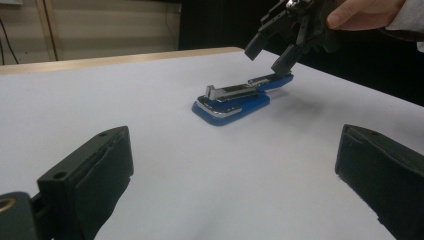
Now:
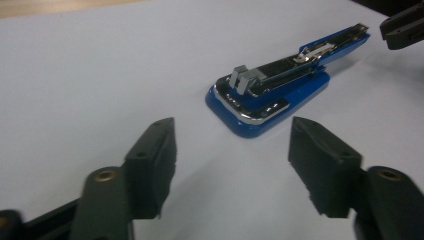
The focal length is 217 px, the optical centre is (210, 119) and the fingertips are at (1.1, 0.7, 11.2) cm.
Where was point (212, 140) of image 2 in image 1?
[195, 128]
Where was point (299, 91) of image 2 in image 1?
[249, 103]
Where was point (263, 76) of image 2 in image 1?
[224, 91]
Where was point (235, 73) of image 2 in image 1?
[208, 88]
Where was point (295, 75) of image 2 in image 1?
[245, 93]
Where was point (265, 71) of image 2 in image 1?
[225, 89]
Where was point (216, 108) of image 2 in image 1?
[198, 112]
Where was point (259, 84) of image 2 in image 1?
[222, 96]
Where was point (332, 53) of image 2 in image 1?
[268, 83]
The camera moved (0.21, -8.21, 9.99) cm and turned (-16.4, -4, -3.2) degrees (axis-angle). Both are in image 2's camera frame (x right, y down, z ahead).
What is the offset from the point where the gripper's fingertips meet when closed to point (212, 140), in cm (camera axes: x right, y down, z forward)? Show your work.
In image 1: (195, 128)
Lens distortion: small
Corrected for the turn = (195, 128) rotated by (16.4, 4, 3.2) degrees = (211, 64)
Parallax in y = 64 − 140 = -76 px
Pixels from centre = 64 − 119 = -55 px
Depth = (focal length × move down − pixels from centre × move ahead) ÷ parallax = (217 × (-8.21) − (-55) × 9.99) ÷ (-76) = (-1781.57 − (-549.45)) ÷ (-76) = -1232.12 ÷ (-76) = 16.2 cm
Right of the camera = (x − centre x) × depth ÷ focal length = (212 − 210) × 16.2 ÷ 217 = 0.1 cm
Down from the camera = (y − centre y) × depth ÷ focal length = (140 − 119) × 16.2 ÷ 217 = 1.6 cm
From the fingertips = (right, down, depth) − fingertips = (0.1, 1.6, 16.2) − (1.1, 0.7, 11.2) = (-1.0, 0.9, 5.0) cm
Between the fingers? no
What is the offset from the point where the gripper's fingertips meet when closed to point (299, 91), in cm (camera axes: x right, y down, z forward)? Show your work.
In image 1: (249, 103)
Lens distortion: small
Corrected for the turn = (249, 103) rotated by (16.4, 4, 3.2) degrees = (271, 39)
Parallax in y = 39 − 91 = -52 px
Pixels from centre = 39 − 119 = -80 px
Depth = (focal length × move down − pixels from centre × move ahead) ÷ parallax = (217 × (-8.21) − (-80) × 9.99) ÷ (-52) = (-1781.57 − (-799.2)) ÷ (-52) = -982.37 ÷ (-52) = 18.9 cm
Right of the camera = (x − centre x) × depth ÷ focal length = (299 − 210) × 18.9 ÷ 217 = 7.8 cm
Down from the camera = (y − centre y) × depth ÷ focal length = (91 − 119) × 18.9 ÷ 217 = -2.4 cm
From the fingertips = (right, down, depth) − fingertips = (7.8, -2.4, 18.9) − (1.1, 0.7, 11.2) = (6.7, -3.1, 7.7) cm
Between the fingers? no
